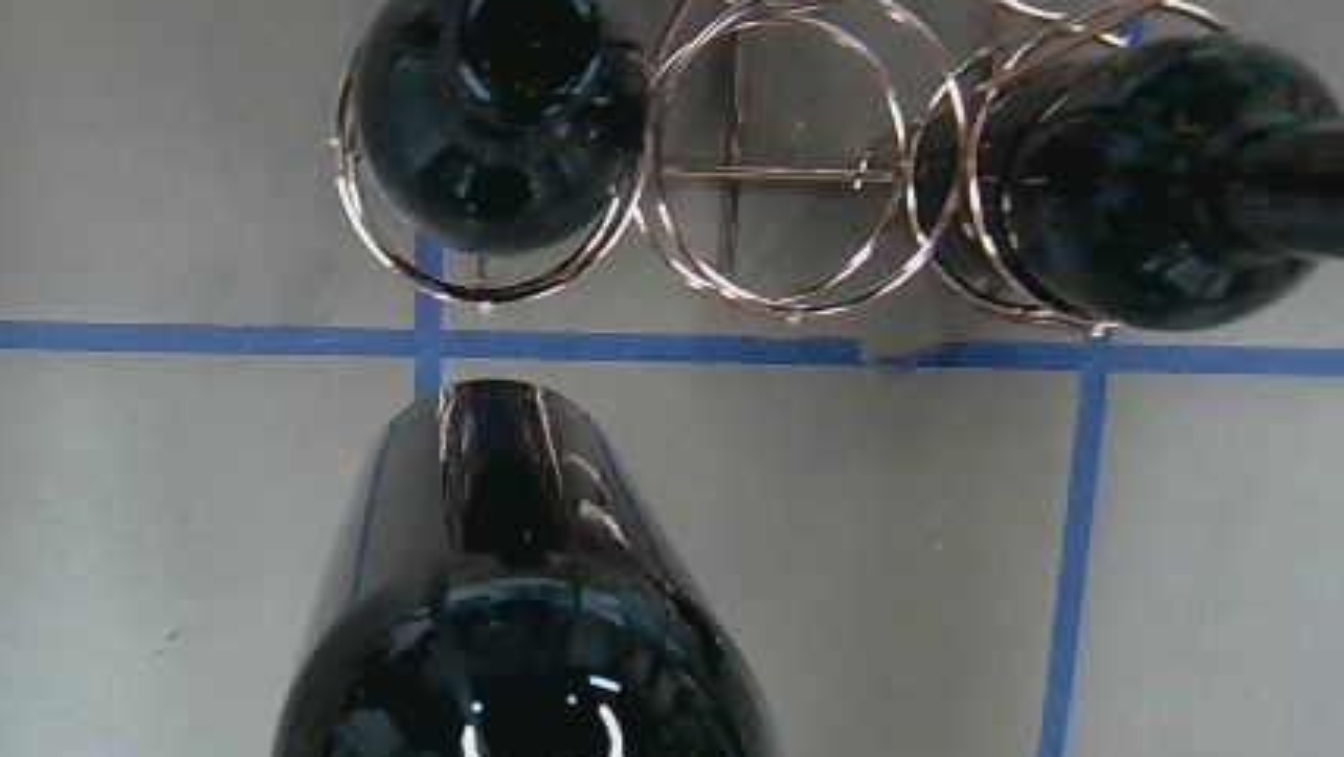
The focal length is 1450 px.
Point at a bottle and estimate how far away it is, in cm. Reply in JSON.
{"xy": [497, 89], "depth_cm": 25.4}
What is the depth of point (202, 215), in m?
0.506
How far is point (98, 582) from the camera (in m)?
0.534
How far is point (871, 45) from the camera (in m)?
0.493
